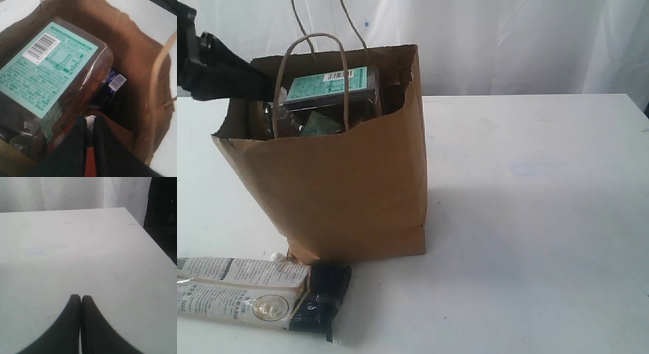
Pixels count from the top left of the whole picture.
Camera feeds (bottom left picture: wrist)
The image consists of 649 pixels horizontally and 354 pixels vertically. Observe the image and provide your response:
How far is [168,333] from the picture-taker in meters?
0.281

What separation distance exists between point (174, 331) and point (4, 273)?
0.332 m

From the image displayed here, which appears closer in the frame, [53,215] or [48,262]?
[48,262]

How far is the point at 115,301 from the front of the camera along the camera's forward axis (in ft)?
1.081

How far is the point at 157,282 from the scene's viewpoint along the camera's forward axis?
14.60 inches

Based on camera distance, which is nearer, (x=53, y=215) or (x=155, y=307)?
(x=155, y=307)

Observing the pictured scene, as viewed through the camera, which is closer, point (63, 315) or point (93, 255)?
point (63, 315)

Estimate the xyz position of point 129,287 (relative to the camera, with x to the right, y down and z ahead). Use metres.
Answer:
(0.077, 0.041, 0.358)

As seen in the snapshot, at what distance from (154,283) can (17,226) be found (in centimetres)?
44.8

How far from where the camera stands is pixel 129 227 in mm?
579

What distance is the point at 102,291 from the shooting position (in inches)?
13.76

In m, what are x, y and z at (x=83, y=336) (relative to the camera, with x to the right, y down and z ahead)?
(-0.002, 0.034, 0.093)

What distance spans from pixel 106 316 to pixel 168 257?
22.9cm

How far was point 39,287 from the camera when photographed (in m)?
0.358

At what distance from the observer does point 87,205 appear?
0.792m

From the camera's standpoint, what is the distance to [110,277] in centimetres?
38.3

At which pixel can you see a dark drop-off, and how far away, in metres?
(173, 225), 2.037 metres

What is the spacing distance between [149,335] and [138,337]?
17 mm
